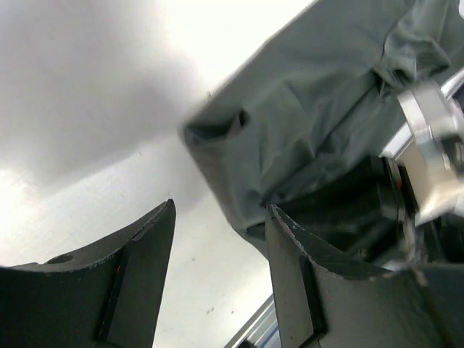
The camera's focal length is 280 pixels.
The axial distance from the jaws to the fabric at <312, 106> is 5 in.
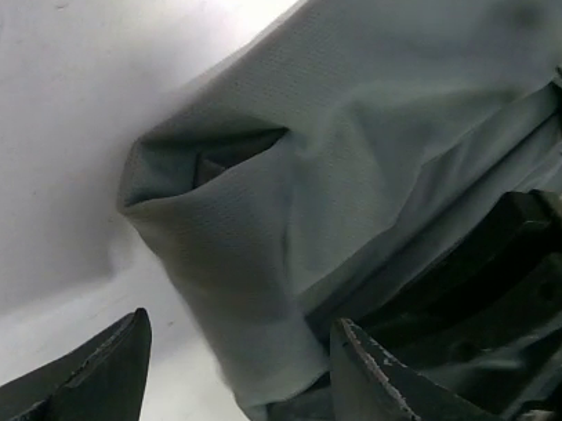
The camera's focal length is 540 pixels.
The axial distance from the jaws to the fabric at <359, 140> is 3 in.
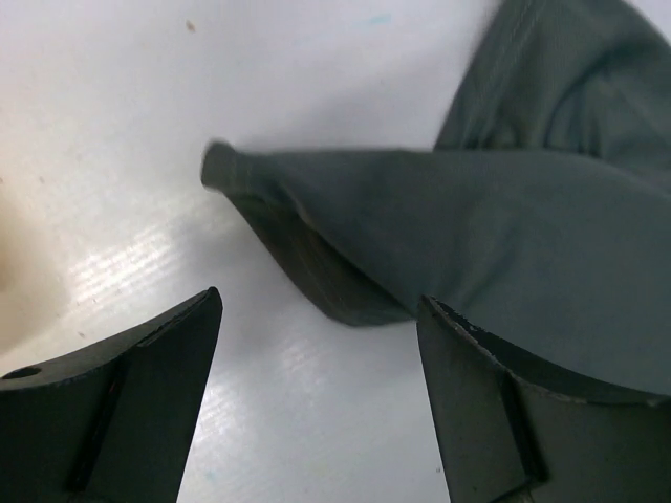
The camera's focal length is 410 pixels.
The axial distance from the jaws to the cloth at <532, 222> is 3 in.
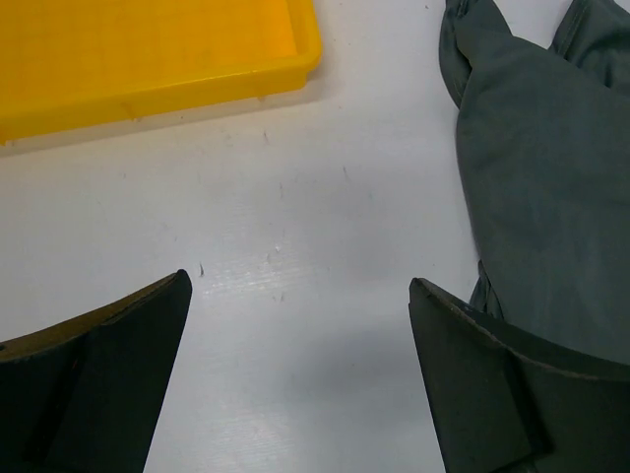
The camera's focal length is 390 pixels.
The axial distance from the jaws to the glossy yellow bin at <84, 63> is 12 in.
